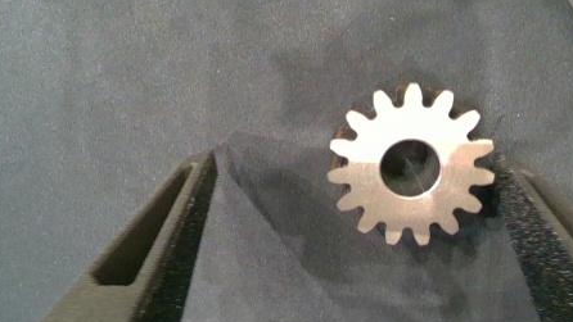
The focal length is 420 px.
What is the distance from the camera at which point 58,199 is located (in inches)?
5.87

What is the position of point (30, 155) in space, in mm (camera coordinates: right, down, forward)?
(-86, -2, 147)

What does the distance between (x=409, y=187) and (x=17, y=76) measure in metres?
0.129

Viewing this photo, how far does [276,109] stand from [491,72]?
0.212ft

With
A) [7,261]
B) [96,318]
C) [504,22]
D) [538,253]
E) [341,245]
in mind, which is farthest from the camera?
[7,261]

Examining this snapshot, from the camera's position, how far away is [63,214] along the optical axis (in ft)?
0.493

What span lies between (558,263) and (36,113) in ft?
0.513

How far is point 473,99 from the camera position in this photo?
0.394 feet

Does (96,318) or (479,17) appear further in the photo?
(479,17)

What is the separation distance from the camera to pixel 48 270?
157 mm

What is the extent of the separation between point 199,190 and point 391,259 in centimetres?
6.8

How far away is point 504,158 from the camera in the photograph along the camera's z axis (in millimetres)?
122

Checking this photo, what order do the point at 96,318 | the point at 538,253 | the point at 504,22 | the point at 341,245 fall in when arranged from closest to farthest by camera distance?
1. the point at 96,318
2. the point at 538,253
3. the point at 504,22
4. the point at 341,245

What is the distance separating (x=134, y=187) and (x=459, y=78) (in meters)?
0.110

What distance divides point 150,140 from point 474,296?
119 millimetres

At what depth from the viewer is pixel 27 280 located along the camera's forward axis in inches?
6.26

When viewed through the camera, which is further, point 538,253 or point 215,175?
point 215,175

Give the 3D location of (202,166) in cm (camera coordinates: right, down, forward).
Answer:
(-2.2, 0.2, 11.5)

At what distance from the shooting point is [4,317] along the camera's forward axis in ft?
0.540

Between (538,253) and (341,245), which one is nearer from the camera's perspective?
(538,253)

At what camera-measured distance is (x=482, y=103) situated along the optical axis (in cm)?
12.0

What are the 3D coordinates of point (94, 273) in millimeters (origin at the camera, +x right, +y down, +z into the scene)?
(-36, 21, 80)

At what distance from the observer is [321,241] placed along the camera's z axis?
0.138 metres
